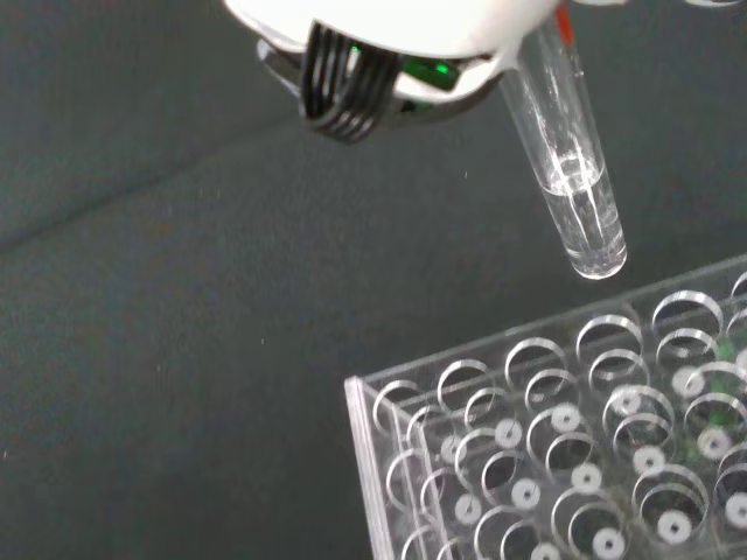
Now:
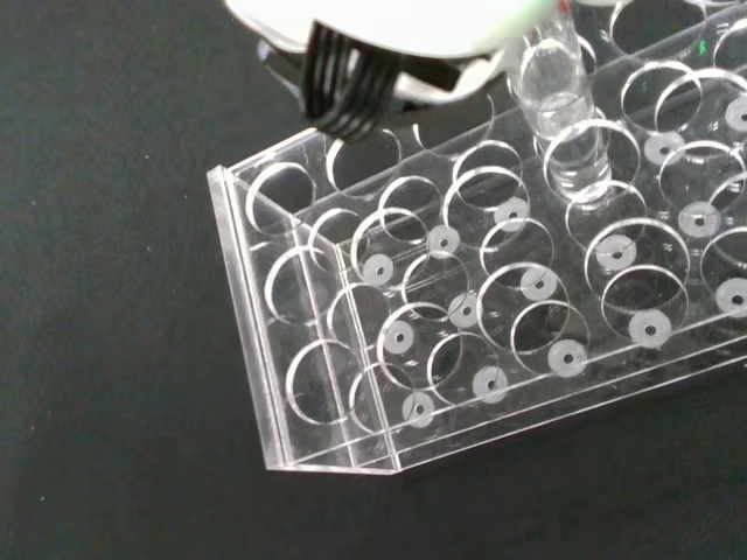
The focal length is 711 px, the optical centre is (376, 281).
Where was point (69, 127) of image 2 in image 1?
[196, 298]
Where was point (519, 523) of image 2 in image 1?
out of view
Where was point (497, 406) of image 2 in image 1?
out of view
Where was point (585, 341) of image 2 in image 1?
[622, 531]
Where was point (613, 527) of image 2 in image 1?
out of view
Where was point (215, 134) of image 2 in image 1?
[320, 319]
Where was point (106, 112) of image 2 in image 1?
[229, 289]
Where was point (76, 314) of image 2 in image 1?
[192, 458]
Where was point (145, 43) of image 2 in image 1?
[265, 237]
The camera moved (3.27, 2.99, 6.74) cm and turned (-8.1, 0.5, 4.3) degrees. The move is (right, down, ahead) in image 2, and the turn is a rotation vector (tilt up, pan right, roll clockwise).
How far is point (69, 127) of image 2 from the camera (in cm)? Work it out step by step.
Same point in image 1: (196, 298)
Lens distortion: small
Corrected for the turn = (196, 298) rotated by (8.1, -0.5, -4.3) degrees = (186, 211)
Shift in x = 186 - 69 = 117 px
Pixels from centre = 186 - 376 = -190 px
Depth = (focal length * move right - pixels from centre * move ahead) / shift = (711 * 3.27 - (-190) * 6.74) / 117 = (2324.97 - (-1280.6)) / 117 = 3605.57 / 117 = 30.8 cm
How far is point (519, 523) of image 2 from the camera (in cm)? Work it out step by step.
Same point in image 1: out of view, so can't triangulate
Depth ~ 20.6 cm
